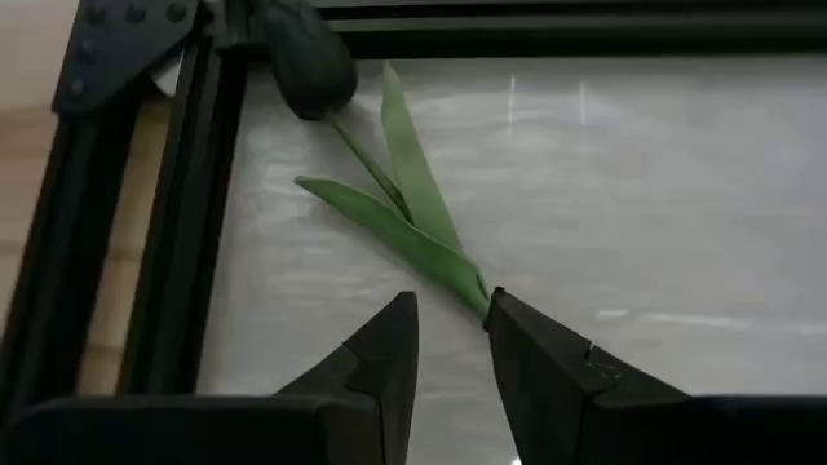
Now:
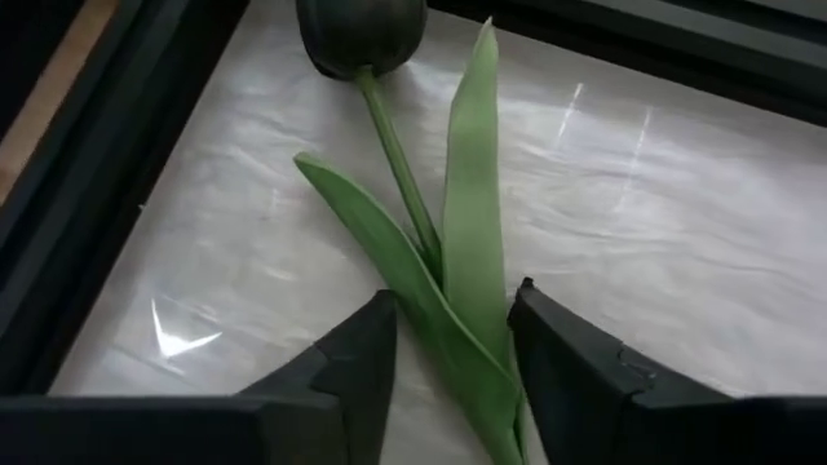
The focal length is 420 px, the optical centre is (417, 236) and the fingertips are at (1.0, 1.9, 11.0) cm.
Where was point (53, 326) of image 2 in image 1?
[192, 328]
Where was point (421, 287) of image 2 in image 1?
[404, 230]
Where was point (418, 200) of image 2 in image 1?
[388, 177]
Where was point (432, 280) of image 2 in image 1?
[407, 222]
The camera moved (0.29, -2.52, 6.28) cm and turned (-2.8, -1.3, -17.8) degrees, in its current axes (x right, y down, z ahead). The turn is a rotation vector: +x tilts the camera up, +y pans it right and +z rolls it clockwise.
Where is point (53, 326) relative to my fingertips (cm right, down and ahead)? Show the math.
Same point in image 1: (192, 328)
Lens distortion: small
Without the rotation = (192, 328) rotated by (2.8, 1.3, 17.8) degrees = (191, 236)
Disparity in x = 191 - 53 = 138 px
Pixels from centre = 191 - 417 = -226 px
Depth = (focal length · move right - pixels from centre · move ahead) / disparity = (420 · 0.29 - (-226) · 6.28) / 138 = (121.8 - (-1419.28)) / 138 = 1541.08 / 138 = 11.2 cm
Right of the camera = (x - centre x) · depth / focal length = (53 - 417) · 11.2 / 420 = -9.7 cm
Down from the camera = (y - centre y) · depth / focal length = (326 - 236) · 11.2 / 420 = 2.4 cm
Offset = (right, down, depth) - fingertips = (-9.7, 2.4, 11.2) - (1.0, 1.9, 11.0) = (-10.7, 0.5, 0.2) cm
Between the fingers? no
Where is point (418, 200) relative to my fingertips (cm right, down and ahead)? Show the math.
Same point in image 1: (388, 177)
Lens distortion: small
Without the rotation = (388, 177) rotated by (2.8, 1.3, 17.8) degrees = (420, 152)
Disparity in y = 152 - 200 = -48 px
Pixels from centre = 152 - 236 = -84 px
Depth = (focal length · move down - pixels from centre · move ahead) / disparity = (420 · (-2.52) - (-84) · 6.28) / (-48) = (-1058.4 - (-527.52)) / (-48) = -530.88 / (-48) = 11.1 cm
Right of the camera = (x - centre x) · depth / focal length = (418 - 417) · 11.1 / 420 = 0.0 cm
Down from the camera = (y - centre y) · depth / focal length = (200 - 236) · 11.1 / 420 = -1.0 cm
Offset = (right, down, depth) - fingertips = (0.0, -1.0, 11.1) - (1.0, 1.9, 11.0) = (-1.0, -2.9, 0.1) cm
Between the fingers? no
